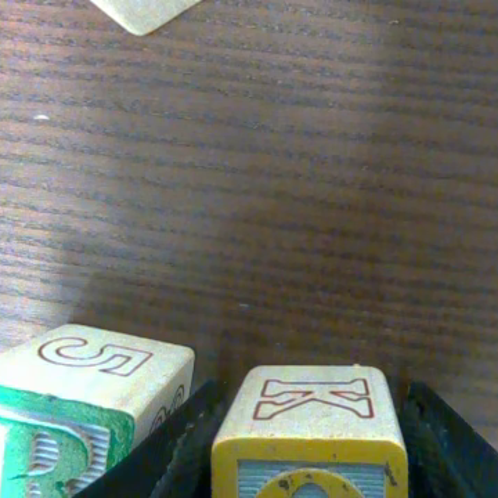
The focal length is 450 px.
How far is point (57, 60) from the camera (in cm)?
9.3
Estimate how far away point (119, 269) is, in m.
0.097
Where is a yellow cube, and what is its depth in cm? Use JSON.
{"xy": [310, 441], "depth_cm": 6.7}
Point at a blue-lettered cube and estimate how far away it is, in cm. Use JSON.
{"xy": [61, 403], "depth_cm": 6.8}
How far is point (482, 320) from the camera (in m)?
0.094
